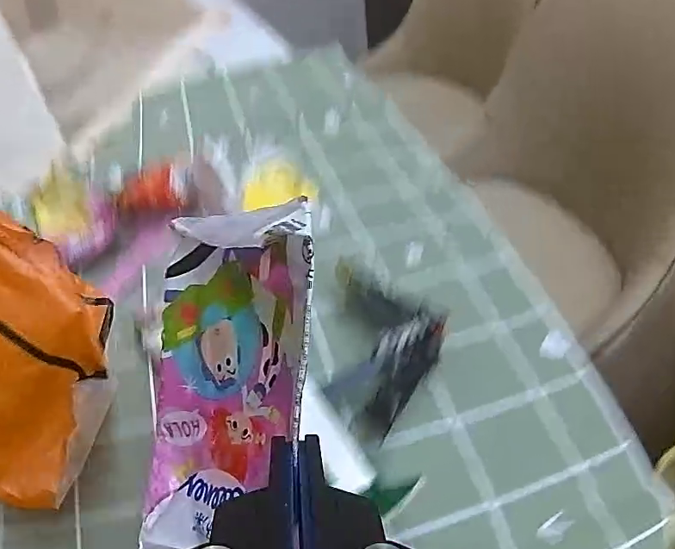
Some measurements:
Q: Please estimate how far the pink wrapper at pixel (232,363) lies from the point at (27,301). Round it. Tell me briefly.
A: Around 4 inches.
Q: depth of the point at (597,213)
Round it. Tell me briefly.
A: Depth: 33 inches.
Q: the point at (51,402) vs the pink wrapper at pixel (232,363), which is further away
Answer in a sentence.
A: The point at (51,402) is more distant.
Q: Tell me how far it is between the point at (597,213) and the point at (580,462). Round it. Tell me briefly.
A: Best guess: 28 inches.
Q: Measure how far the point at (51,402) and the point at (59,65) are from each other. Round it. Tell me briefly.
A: Around 23 inches.
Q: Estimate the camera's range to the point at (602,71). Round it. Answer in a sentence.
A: It's 28 inches away.
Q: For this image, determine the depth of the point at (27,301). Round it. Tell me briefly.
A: About 8 inches from the camera.
